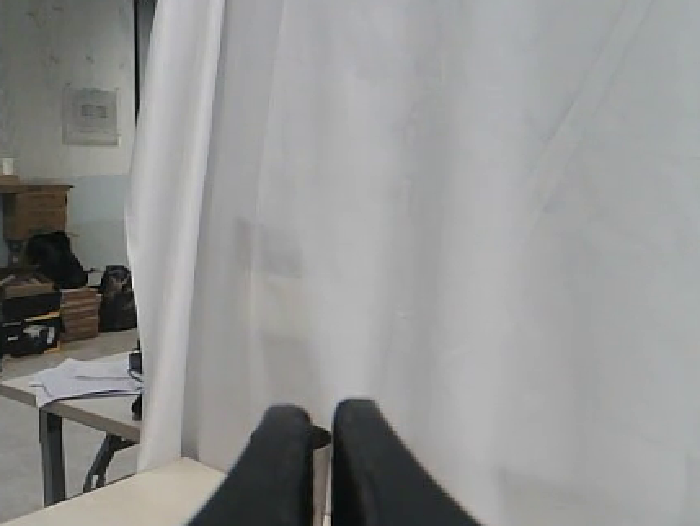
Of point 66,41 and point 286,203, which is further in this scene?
point 66,41

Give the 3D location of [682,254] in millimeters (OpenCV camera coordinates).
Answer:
(289, -8, 730)

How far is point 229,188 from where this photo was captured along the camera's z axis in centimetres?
102.9

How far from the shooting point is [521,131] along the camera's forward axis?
79.6 cm

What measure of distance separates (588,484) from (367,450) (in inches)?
30.34

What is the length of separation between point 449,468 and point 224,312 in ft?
1.188

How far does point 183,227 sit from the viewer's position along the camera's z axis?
3.392ft

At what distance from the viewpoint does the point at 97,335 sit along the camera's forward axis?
4.728 meters

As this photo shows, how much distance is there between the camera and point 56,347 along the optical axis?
14.761ft

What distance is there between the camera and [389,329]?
915mm

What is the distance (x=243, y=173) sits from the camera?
1010 millimetres

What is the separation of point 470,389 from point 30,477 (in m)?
2.575

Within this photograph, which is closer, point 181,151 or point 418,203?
point 418,203

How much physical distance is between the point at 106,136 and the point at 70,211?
1.686 feet

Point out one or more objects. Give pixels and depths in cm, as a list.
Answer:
- desk [116,410]: 136.1 cm

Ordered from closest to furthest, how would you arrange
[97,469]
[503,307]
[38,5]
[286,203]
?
[503,307], [286,203], [97,469], [38,5]

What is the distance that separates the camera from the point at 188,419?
3.778ft

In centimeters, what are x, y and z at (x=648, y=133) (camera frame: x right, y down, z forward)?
(26.0, -11.3, 73.2)
